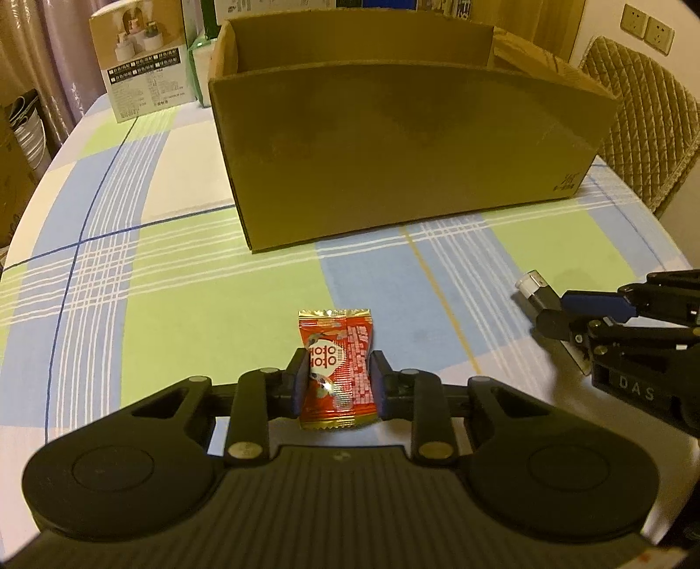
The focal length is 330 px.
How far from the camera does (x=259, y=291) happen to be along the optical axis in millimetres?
210

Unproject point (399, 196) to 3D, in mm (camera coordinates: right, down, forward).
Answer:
(40, -57, 220)

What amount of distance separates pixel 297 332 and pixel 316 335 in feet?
0.107

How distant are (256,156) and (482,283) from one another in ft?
0.562

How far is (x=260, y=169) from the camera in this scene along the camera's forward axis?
0.173m

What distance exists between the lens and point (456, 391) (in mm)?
98

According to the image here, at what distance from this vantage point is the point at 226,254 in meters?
0.228

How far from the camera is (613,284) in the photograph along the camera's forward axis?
22.1cm

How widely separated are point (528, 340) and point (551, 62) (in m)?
0.297

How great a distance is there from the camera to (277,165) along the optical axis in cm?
17.3

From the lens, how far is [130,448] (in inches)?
2.06

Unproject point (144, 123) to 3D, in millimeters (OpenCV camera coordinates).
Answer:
(-274, -214, 354)

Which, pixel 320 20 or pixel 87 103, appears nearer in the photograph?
pixel 320 20

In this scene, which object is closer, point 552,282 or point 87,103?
point 552,282

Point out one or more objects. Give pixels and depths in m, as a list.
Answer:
- open cardboard box (394, 145): 0.182 m
- lighter (532, 287): 0.189 m
- round table (184, 280): 0.213 m
- red candy packet (336, 335): 0.162 m

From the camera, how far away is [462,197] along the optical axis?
0.238 metres

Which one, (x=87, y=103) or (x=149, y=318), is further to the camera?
(x=87, y=103)

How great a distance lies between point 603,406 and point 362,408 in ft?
0.575
